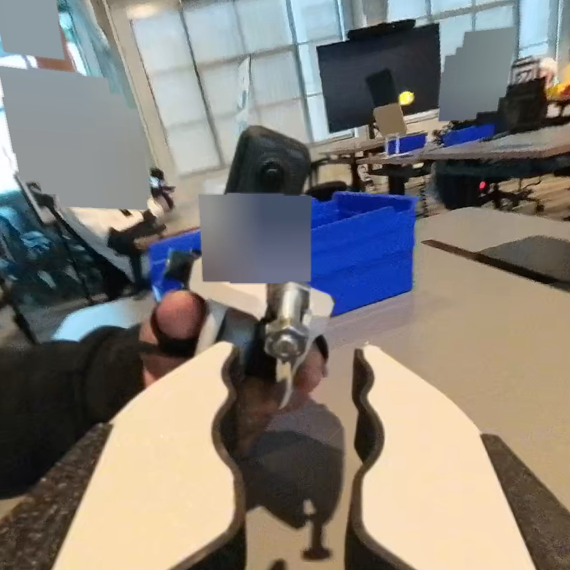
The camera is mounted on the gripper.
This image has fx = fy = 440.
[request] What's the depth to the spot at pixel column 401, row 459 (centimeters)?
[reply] 7.7
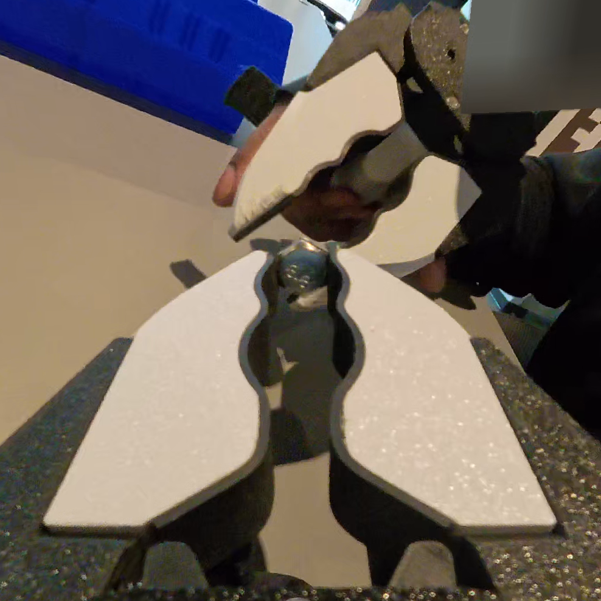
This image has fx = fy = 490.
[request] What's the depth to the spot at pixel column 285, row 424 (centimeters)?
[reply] 21.7
